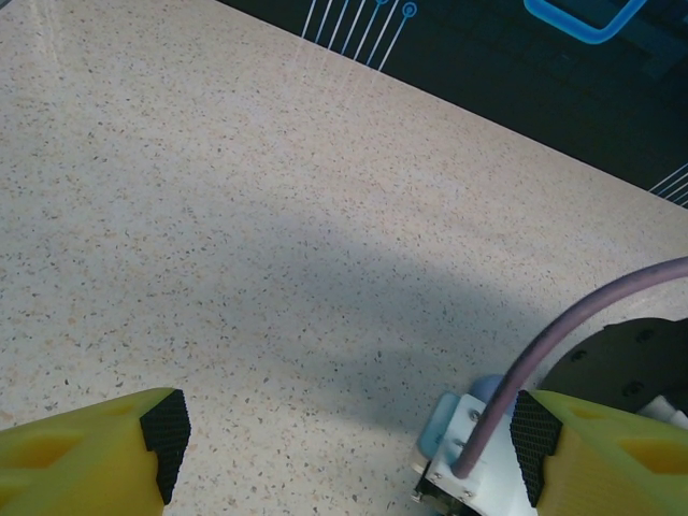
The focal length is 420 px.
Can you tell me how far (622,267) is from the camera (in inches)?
21.42

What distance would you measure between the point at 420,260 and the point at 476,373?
0.381ft

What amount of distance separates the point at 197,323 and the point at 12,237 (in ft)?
0.445

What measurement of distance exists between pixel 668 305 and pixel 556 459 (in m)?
0.597

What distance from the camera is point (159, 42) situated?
0.438m

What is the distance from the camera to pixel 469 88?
22.95 inches

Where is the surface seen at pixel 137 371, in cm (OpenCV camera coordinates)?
(-13.2, 7.3, 26.6)

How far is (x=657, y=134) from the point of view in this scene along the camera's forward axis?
0.612 metres

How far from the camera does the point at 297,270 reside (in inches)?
13.85

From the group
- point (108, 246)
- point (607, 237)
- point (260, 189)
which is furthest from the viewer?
point (607, 237)

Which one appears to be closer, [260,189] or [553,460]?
[553,460]

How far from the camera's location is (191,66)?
0.437 metres

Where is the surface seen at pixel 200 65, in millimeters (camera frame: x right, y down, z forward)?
(-153, -205, 443)

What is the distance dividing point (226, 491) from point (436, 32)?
54.3 cm

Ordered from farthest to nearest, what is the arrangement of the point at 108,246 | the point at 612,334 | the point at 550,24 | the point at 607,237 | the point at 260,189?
the point at 607,237 → the point at 550,24 → the point at 260,189 → the point at 108,246 → the point at 612,334

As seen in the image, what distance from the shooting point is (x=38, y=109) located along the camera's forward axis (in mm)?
340

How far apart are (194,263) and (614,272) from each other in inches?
19.85

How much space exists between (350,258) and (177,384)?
17.8cm

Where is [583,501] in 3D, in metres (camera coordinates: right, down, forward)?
(0.039, 0.040, 0.067)

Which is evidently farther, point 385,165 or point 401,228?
point 385,165

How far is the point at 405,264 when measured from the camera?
1.314 ft

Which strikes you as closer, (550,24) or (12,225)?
(12,225)

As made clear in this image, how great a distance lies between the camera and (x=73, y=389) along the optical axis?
0.814 ft
